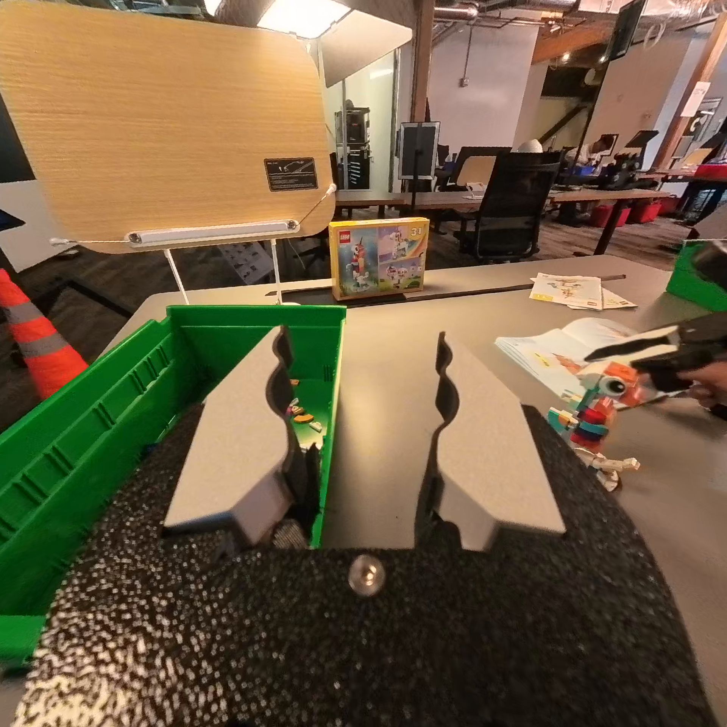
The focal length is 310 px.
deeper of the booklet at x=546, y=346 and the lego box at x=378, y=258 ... the lego box
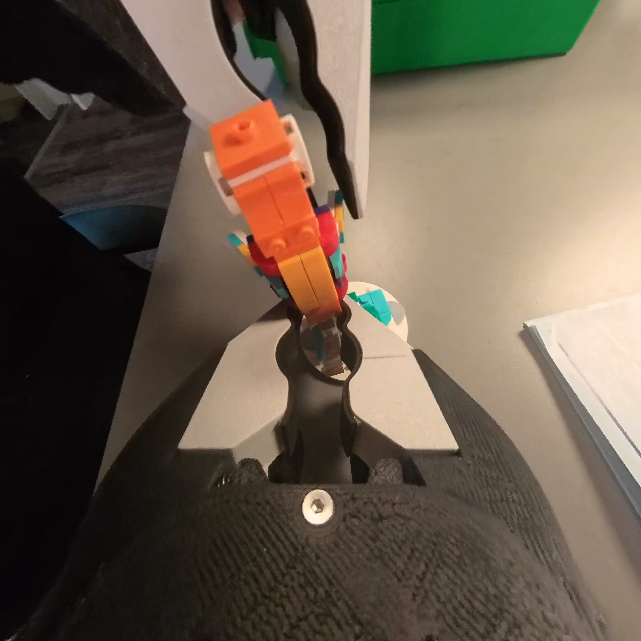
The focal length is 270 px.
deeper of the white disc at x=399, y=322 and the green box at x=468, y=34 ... the green box
